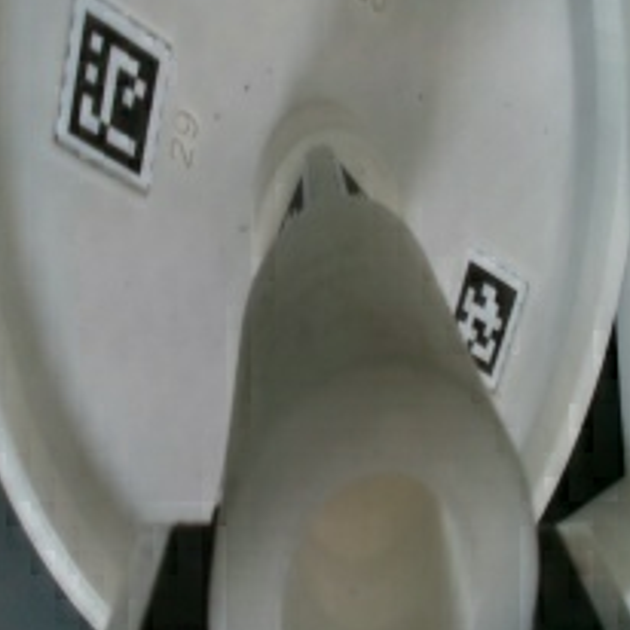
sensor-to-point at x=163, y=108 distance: 139 mm
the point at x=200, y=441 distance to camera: 163 mm
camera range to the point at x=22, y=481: 148 mm
